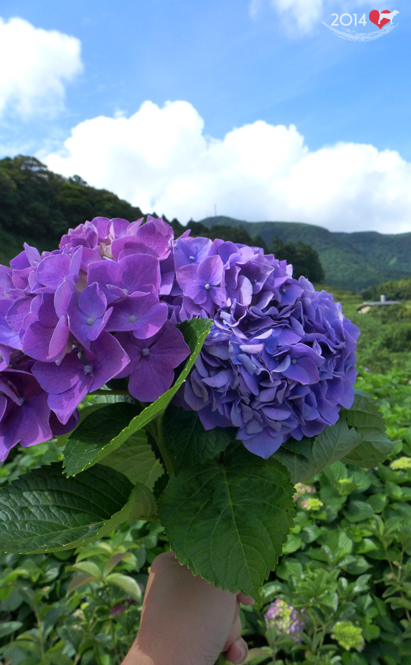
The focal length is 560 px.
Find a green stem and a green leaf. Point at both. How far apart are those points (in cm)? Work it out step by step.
Green stem: at (164, 446), depth ≈ 50.9 cm
Green leaf: at (114, 437), depth ≈ 40.8 cm
Difference in the image plane ≈ 3.9 cm
Depth difference = 50.9 − 40.8 = 10.1 cm
Total distance = √(difference in the image plane² + depth difference²) = √(3.9² + 10.1²) = 10.8 cm
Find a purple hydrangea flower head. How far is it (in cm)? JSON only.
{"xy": [269, 354], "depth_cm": 46.8}
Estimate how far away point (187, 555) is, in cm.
44.7
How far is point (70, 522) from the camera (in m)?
0.460
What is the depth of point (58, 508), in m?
0.469
